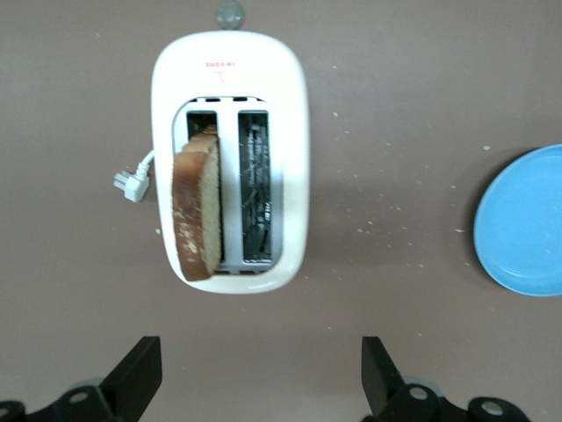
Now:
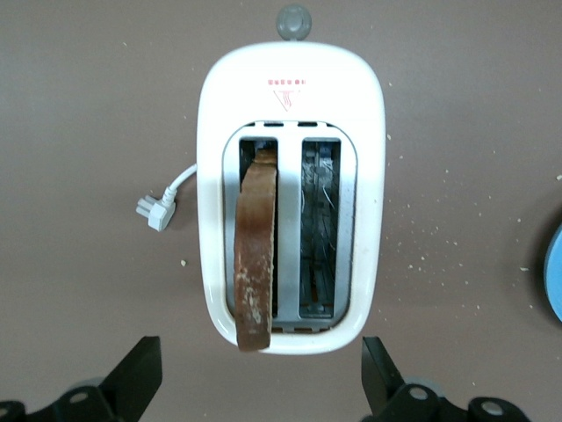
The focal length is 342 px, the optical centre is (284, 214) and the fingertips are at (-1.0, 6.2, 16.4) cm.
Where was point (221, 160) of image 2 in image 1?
[171, 130]
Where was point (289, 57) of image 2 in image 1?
[222, 43]
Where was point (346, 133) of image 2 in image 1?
[271, 105]
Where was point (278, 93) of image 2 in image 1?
[214, 73]
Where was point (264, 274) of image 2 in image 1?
[195, 212]
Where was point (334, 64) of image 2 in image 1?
[258, 48]
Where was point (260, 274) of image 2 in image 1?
[191, 212]
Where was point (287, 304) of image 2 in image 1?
[233, 252]
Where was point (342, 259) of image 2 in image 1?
[274, 212]
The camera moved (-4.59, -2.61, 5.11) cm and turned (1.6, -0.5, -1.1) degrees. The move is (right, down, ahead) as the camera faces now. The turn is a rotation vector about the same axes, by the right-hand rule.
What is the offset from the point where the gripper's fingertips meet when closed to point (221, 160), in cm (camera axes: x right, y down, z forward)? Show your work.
Same point in image 1: (171, 130)
Lens distortion: small
With the camera's turn undone = (171, 130) rotated by (-1.6, 0.5, 1.1) degrees = (177, 138)
Shift in x = 177 − 221 = -44 px
Pixels from centre = 177 − 284 = -107 px
Depth = (focal length × move right − pixels from centre × move ahead) / shift = (342 × (-4.59) − (-107) × 5.11) / (-44) = (-1569.78 − (-546.77)) / (-44) = -1023.01 / (-44) = 23.3 cm
Right of the camera = (x − centre x) × depth / focal length = (221 − 284) × 23.3 / 342 = -4.3 cm
Down from the camera = (y − centre y) × depth / focal length = (160 − 214) × 23.3 / 342 = -3.7 cm
Offset = (right, down, depth) − fingertips = (-4.3, -3.7, 23.3) − (-1.0, 6.2, 16.4) = (-3.3, -9.9, 6.9) cm
Between the fingers? no
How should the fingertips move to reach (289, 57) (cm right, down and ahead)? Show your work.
Same point in image 1: (222, 43)
Lens distortion: small
With the camera's turn undone = (222, 43) rotated by (-1.6, 0.5, 1.1) degrees = (229, 54)
Shift in x = 229 − 289 = -60 px
Pixels from centre = 229 − 284 = -55 px
Depth = (focal length × move right − pixels from centre × move ahead) / shift = (342 × (-4.59) − (-55) × 5.11) / (-60) = (-1569.78 − (-281.05)) / (-60) = -1288.73 / (-60) = 21.5 cm
Right of the camera = (x − centre x) × depth / focal length = (289 − 284) × 21.5 / 342 = 0.3 cm
Down from the camera = (y − centre y) × depth / focal length = (57 − 214) × 21.5 / 342 = -9.9 cm
Offset = (right, down, depth) − fingertips = (0.3, -9.9, 21.5) − (-1.0, 6.2, 16.4) = (1.3, -16.1, 5.1) cm
Between the fingers? no
